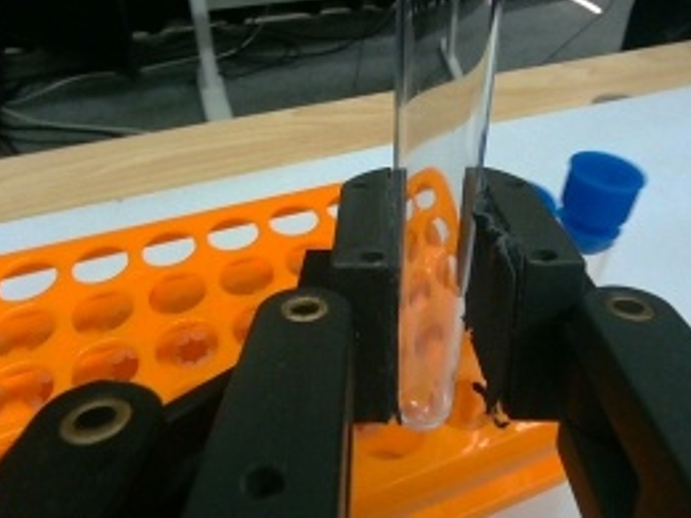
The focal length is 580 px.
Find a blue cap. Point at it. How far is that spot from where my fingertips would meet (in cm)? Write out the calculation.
Where the fingertips would meet: at (430, 233), depth: about 11.2 cm
Blue cap: at (607, 179), depth: about 12.3 cm
Ahead = object depth - fingertip depth = 12.3 - 11.2 = 1.1 cm
Right of the fingertips: about 3.9 cm
Down from the fingertips: about -1.1 cm
Straight-line distance = sqrt(ahead^2 + right^2 + down^2) = sqrt(1.1^2 + 3.9^2 + (-1.1)^2) = 4.2 cm
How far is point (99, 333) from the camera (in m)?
0.173
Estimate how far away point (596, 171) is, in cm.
12.5
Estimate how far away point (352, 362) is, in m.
0.068
